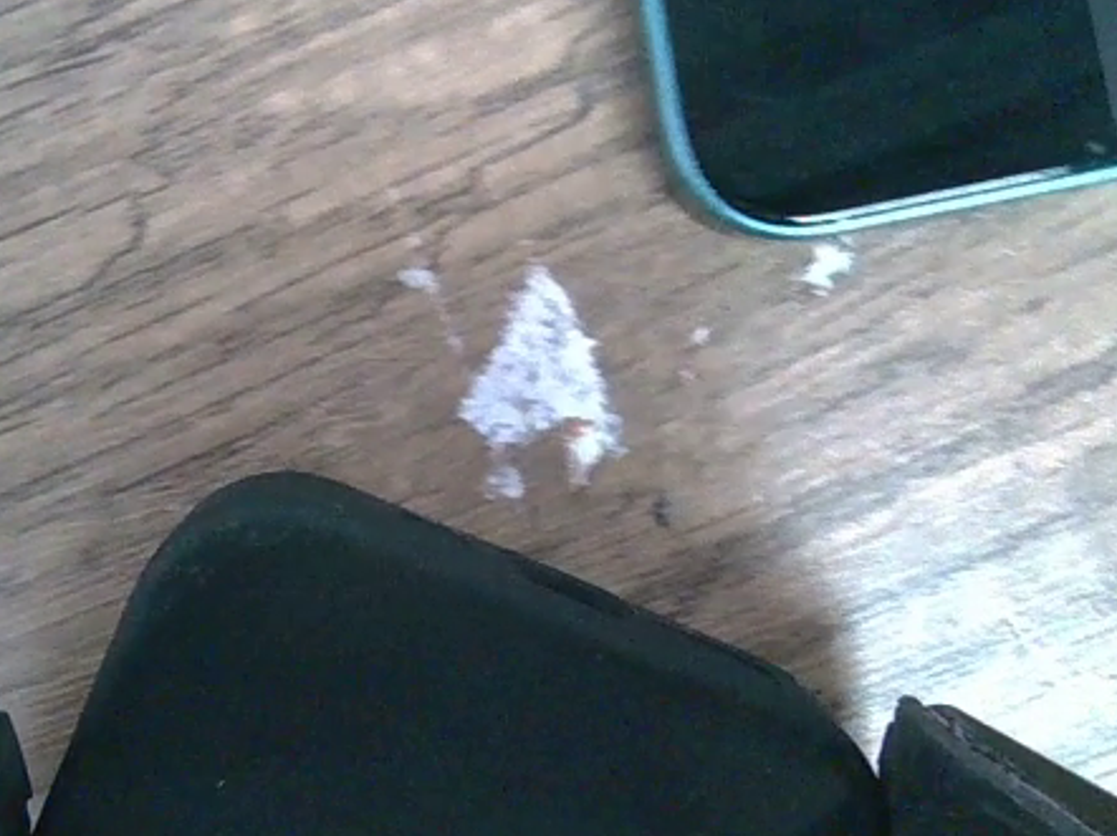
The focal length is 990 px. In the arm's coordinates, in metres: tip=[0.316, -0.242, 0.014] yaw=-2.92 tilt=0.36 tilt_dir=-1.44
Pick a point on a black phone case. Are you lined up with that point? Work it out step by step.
Black phone case: pixel (438, 781)
Where the gripper would land: (453, 770)
Offset right in the image ≈ -0.001 m
Offset up in the image ≈ 0.003 m
Image right, in the arm's axes = (cos(yaw), sin(yaw)) = (cos(-2.92), sin(-2.92)) = (-0.976, -0.220)
Image up, in the arm's axes = (-sin(yaw), cos(yaw)) = (0.220, -0.976)
Move = offset right × image right + offset up × image up = -0.001 × (-0.976, -0.220) + 0.003 × (0.220, -0.976) = (0.002, -0.003) m
Goal = tip + move = (0.316, -0.242) + (0.002, -0.003) = (0.318, -0.245) m
Distance to move = √(0.002² + (-0.003)²) = 0.004 m
Lined up (within 0.02 m)? 0.004 < 0.02, so yes
